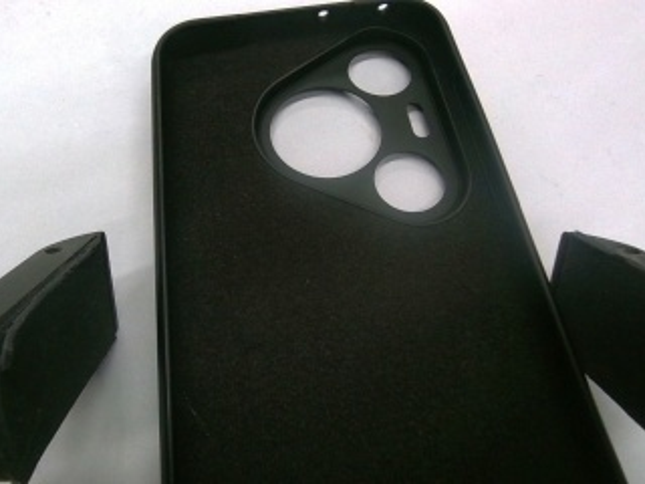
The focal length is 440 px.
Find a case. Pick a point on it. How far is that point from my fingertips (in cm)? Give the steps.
Where the fingertips would meet: pixel (321, 250), depth ≈ 11.2 cm
Case: pixel (339, 341), depth ≈ 9.4 cm
Ahead = object depth − fingertip depth = 9.4 − 11.2 = -1.8 cm
Right of the fingertips ≈ 0.2 cm
Down from the fingertips ≈ 1.9 cm
Distance = √(ahead² + right² + down²) = √((-1.8)² + 0.2² + 1.9²) = 2.6 cm
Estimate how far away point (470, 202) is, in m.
0.107
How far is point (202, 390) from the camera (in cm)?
9.1
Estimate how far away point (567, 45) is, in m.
0.131
